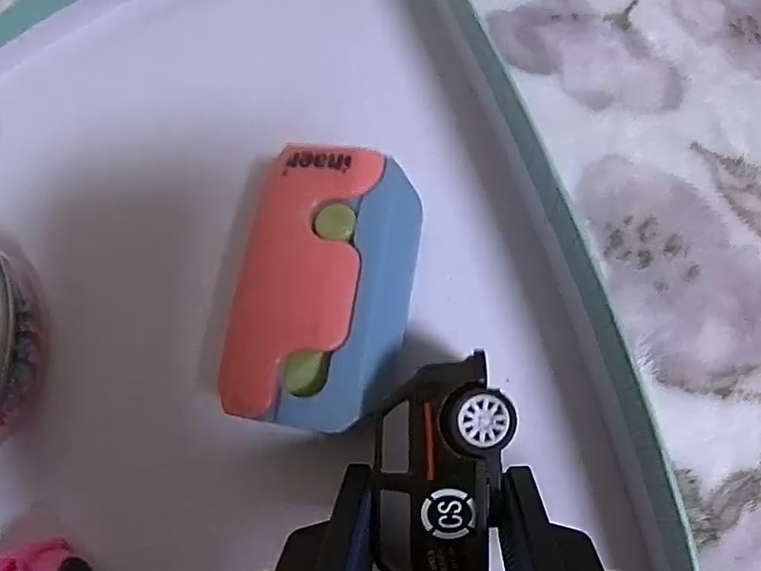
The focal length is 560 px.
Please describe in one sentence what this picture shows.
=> A gripper holds a black toy car above a white surface with a green rim, next to a coral-and-blue object with yellow-green details, while a floral fabric is visible on the right.
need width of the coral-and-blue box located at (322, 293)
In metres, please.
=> About 0.043 metres
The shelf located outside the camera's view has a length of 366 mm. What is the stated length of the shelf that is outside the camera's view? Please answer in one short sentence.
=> The shelf is 366 mm long.
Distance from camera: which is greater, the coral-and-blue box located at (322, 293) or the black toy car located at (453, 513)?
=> The coral-and-blue box
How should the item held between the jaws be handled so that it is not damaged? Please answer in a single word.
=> Gently
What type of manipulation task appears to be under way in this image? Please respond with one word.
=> Grasping
